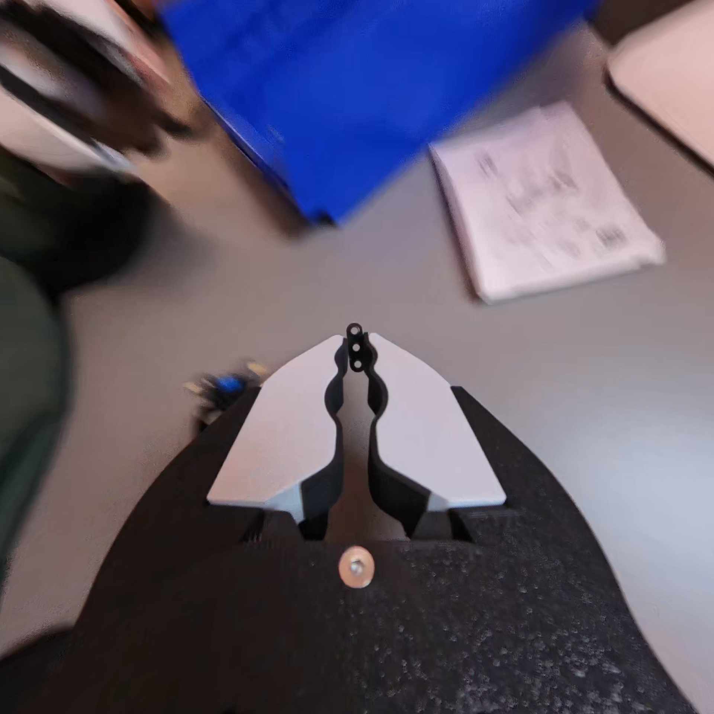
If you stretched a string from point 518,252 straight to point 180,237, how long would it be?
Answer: 317 mm.
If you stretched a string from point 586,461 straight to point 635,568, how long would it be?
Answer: 45 mm.
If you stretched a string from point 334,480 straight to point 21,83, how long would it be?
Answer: 242 mm.
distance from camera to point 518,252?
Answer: 184 mm.
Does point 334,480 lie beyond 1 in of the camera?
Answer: Yes.
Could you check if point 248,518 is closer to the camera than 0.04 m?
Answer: No.
